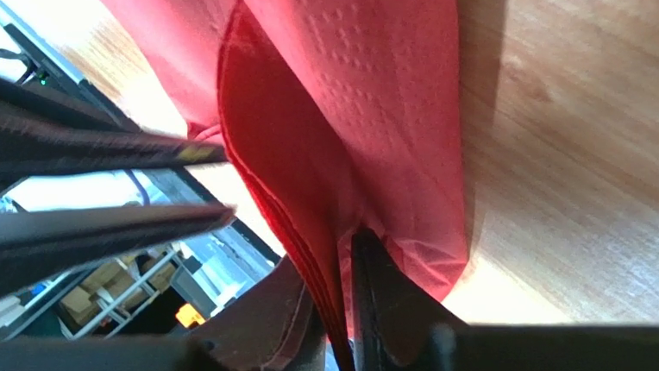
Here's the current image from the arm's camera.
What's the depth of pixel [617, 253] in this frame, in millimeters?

about 94 millimeters

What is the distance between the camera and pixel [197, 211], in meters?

about 0.14 meters

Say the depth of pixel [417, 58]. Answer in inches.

about 3 inches

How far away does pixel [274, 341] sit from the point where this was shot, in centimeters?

about 7 centimeters

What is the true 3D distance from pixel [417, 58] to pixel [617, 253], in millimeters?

about 48 millimeters

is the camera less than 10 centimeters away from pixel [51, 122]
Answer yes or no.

no

